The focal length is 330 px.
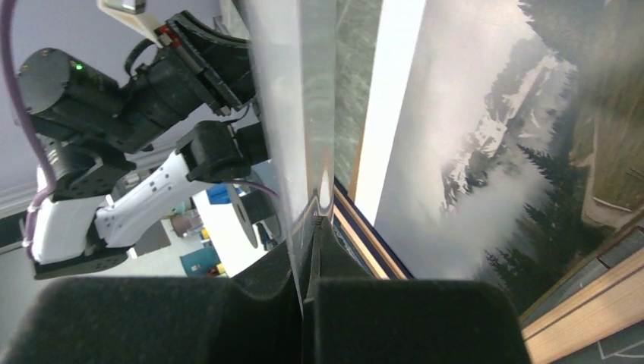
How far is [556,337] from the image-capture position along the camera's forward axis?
0.684 ft

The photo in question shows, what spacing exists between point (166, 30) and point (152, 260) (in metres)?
3.05

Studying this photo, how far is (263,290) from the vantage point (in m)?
0.07

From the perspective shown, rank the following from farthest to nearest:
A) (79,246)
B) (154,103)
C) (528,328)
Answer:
1. (79,246)
2. (154,103)
3. (528,328)

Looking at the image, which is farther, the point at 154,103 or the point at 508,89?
the point at 154,103

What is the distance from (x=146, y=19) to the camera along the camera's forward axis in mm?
287

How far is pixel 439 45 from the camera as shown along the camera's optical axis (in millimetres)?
209

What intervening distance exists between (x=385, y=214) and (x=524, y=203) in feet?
0.53

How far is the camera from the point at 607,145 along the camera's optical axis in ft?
0.49

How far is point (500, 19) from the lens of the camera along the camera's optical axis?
169mm

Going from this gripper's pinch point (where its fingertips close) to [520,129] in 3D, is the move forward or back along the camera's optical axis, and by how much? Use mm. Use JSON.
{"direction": "forward", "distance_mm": 33}

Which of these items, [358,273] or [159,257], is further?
[159,257]

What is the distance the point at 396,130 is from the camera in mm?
279

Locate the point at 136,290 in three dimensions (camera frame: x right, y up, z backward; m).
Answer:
(-0.019, -0.011, -0.033)

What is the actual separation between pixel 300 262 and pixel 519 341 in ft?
0.21

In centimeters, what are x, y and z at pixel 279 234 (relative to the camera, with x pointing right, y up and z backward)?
(-12.8, -14.3, -86.7)

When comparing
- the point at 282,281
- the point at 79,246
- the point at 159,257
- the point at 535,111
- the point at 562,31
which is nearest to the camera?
the point at 282,281

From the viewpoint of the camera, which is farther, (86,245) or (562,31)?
(86,245)

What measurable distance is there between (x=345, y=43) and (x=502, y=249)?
0.711 ft

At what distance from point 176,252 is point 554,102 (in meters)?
3.25

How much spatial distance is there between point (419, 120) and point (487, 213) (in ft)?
0.27

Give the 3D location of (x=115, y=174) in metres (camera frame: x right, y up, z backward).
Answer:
(-0.229, 0.006, -0.351)

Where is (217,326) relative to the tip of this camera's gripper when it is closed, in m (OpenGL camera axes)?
(-0.005, 0.004, 0.117)

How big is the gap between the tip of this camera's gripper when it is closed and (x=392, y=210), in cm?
19.6

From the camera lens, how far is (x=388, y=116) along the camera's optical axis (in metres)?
0.28

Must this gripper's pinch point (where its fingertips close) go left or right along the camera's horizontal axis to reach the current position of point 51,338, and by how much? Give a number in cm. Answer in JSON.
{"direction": "left", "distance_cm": 2.0}

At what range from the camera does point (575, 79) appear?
150 mm
